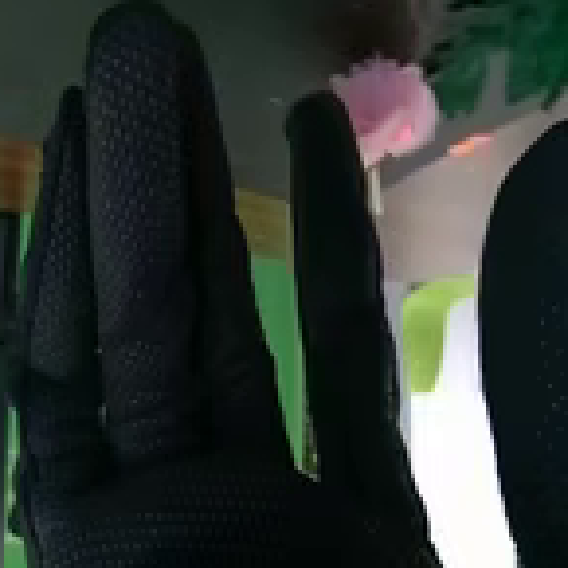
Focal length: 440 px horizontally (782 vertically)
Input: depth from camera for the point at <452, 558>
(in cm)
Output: 274.5
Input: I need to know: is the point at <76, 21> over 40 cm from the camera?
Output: No
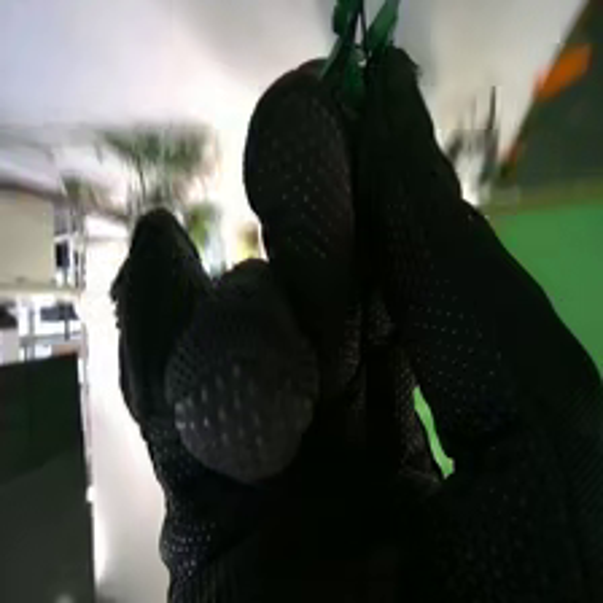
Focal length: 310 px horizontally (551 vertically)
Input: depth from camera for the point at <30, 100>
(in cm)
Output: 13.7
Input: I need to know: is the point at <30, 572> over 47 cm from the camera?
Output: Yes
